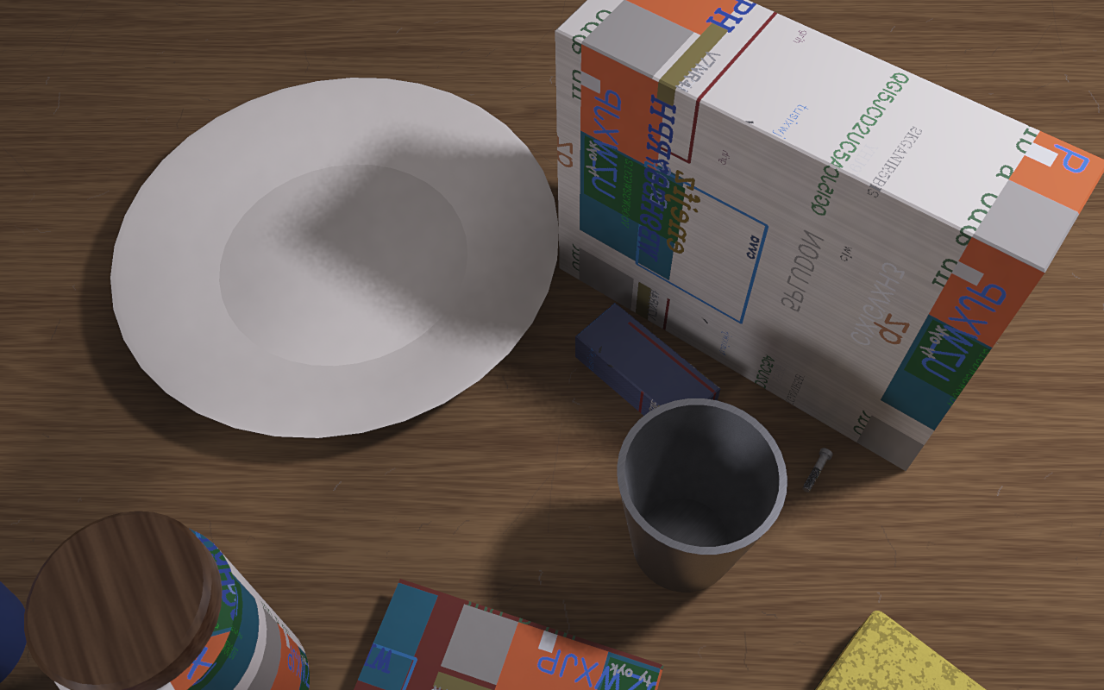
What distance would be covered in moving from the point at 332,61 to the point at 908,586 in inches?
17.68

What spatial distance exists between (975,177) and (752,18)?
109mm

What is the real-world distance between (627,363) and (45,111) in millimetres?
396

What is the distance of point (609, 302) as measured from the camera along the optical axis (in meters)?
0.529

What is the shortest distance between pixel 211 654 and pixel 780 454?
0.723ft

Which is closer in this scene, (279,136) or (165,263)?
(165,263)

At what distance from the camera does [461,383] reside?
479 millimetres

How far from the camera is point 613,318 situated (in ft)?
1.634

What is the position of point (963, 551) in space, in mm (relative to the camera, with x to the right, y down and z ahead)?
(188, 94, 456)

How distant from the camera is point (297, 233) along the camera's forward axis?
552 mm

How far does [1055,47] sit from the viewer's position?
2.038 ft

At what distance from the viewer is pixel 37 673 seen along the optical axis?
43.5 cm

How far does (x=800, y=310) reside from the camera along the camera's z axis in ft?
1.425

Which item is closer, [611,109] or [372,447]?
[611,109]

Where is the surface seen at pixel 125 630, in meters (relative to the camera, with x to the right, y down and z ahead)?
(-0.131, 0.088, 0.308)

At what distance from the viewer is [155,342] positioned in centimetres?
49.8

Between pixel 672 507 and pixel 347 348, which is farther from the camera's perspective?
pixel 347 348

